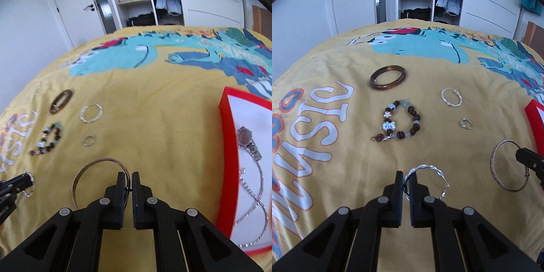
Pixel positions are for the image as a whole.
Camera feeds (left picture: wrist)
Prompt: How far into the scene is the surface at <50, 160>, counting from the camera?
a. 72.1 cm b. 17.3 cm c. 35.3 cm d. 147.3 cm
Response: b. 17.3 cm

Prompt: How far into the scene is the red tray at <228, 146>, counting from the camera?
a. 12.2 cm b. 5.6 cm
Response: a. 12.2 cm

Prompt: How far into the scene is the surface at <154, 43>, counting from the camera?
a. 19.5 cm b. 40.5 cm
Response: b. 40.5 cm

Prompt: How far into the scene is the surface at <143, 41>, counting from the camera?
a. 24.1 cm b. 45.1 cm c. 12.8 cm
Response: b. 45.1 cm

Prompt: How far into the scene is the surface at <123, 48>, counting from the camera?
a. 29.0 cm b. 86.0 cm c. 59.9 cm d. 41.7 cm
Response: d. 41.7 cm

